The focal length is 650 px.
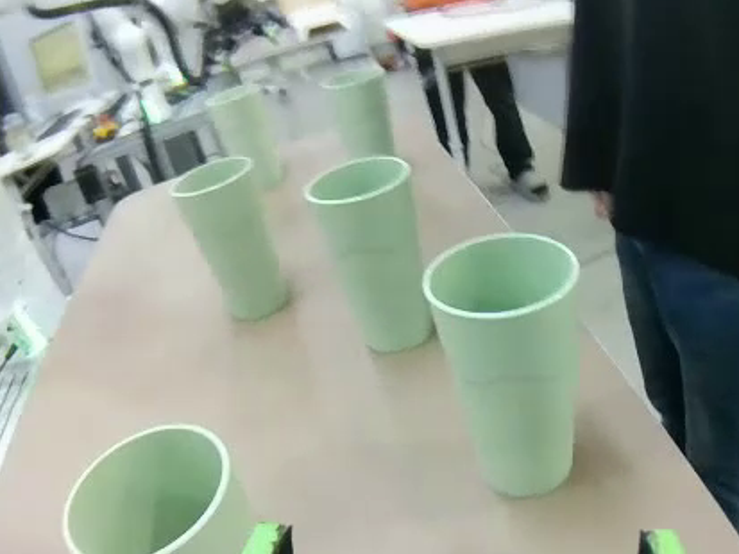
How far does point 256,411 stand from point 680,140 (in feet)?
1.676

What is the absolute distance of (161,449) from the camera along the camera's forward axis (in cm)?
31.7

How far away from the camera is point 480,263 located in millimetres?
403

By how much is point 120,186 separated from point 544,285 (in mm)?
2850

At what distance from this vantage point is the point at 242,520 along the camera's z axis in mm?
280

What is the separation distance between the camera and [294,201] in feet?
3.219

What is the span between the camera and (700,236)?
0.653 meters

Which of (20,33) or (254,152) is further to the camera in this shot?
(20,33)

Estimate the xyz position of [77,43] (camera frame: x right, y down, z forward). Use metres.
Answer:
(-1.499, -1.222, 2.940)

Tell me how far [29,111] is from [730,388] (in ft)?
11.479

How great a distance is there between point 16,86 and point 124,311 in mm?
3099

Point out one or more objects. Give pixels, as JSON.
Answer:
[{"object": "cup", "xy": [172, 535]}]

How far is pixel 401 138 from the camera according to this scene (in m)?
1.127

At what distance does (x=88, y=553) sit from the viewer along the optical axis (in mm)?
266

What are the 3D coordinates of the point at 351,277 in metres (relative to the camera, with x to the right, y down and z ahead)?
(-0.016, 0.001, 0.556)

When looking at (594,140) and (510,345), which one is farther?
(594,140)

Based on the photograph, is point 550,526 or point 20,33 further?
point 20,33

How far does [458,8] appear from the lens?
2.294m
